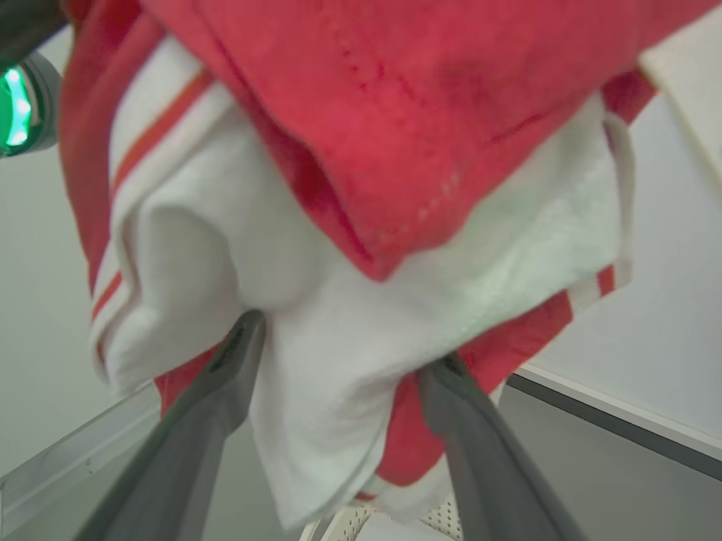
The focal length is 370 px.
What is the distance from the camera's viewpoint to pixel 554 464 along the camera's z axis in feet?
1.774

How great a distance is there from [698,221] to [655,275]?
0.259ft

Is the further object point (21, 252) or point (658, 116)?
point (21, 252)

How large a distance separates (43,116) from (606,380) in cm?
68.4

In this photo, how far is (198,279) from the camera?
3.58 inches

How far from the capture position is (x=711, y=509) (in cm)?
46.4

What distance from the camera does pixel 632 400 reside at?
0.547 m

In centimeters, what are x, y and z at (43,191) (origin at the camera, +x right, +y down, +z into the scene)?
(-50.6, -12.6, 55.1)

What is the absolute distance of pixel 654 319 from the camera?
0.465m

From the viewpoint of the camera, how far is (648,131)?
37.2cm

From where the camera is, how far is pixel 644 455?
533 mm

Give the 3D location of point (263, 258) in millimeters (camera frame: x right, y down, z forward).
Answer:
(-24, -3, 91)

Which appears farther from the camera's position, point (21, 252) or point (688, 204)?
point (21, 252)

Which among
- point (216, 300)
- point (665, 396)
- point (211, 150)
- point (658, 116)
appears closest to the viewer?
point (211, 150)

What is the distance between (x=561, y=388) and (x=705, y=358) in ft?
0.704

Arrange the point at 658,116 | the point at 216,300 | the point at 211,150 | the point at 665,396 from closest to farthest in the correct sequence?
the point at 211,150 < the point at 216,300 < the point at 658,116 < the point at 665,396

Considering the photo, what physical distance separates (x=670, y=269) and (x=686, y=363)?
0.450 feet

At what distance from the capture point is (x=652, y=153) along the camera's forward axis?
0.380m

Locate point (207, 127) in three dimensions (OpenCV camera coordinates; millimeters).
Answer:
(-30, -28, 69)

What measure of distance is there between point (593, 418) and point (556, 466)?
108 mm

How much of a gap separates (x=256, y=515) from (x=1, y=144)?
0.609 metres

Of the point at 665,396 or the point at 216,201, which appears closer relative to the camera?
the point at 216,201

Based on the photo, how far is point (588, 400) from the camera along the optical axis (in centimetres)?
59.9
